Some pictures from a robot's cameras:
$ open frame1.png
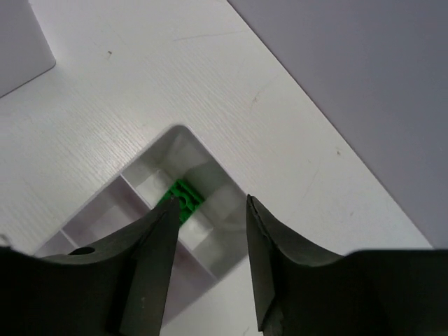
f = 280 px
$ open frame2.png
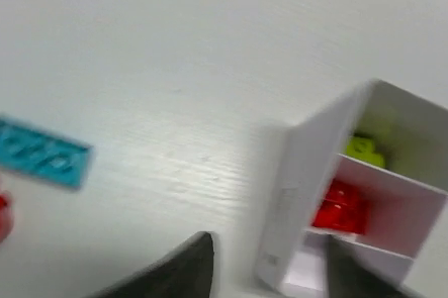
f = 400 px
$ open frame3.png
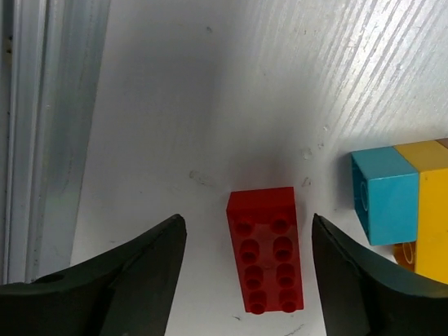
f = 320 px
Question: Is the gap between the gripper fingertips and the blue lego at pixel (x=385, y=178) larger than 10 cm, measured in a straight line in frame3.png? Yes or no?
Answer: No

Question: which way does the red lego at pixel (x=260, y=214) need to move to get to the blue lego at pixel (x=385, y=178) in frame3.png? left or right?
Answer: Right

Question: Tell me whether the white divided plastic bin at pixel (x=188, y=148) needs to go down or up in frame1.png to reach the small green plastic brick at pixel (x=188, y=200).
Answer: Down

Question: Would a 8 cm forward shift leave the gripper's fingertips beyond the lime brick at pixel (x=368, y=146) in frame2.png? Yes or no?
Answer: No

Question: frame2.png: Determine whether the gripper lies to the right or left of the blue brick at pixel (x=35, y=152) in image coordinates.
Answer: Right

